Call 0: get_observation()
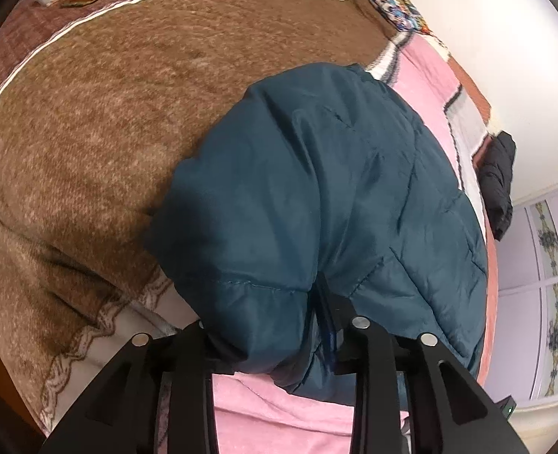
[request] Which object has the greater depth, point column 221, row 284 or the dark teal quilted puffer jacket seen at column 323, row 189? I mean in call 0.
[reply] The dark teal quilted puffer jacket seen at column 323, row 189
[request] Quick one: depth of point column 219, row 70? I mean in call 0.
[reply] 0.170 meters
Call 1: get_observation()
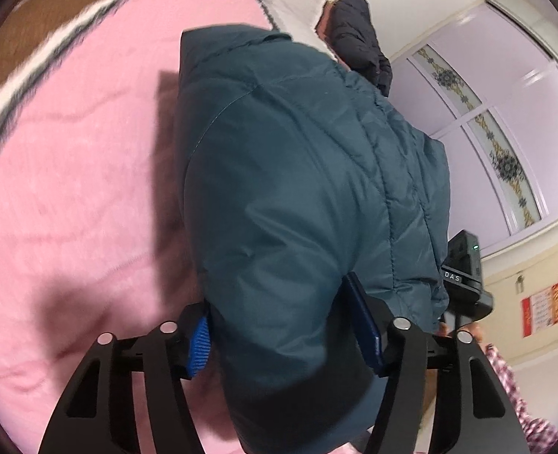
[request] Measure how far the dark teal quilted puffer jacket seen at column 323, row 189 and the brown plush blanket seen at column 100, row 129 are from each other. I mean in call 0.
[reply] 0.161 meters
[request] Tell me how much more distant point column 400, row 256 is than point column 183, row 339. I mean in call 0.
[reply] 0.097 meters
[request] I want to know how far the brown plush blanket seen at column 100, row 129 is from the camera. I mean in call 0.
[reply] 0.117 meters
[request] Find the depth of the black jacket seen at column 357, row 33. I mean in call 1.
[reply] 0.704 meters
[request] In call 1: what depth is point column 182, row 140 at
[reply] 0.111 meters
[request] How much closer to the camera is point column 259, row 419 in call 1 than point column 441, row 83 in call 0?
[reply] 0.665 meters
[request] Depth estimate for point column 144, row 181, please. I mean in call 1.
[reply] 0.152 meters
